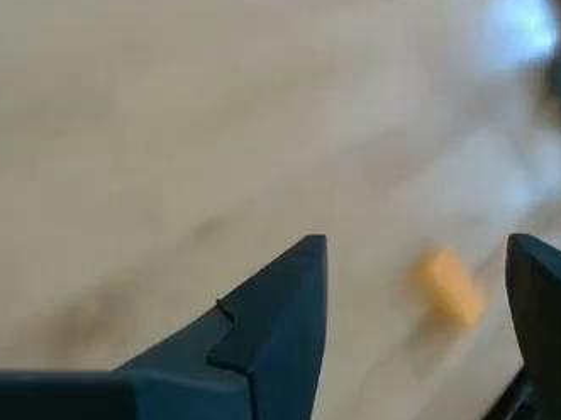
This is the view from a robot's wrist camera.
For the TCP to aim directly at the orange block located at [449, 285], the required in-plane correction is 0.064 m right and 0.187 m down.
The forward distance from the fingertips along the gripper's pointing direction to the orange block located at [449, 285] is 0.290 m.
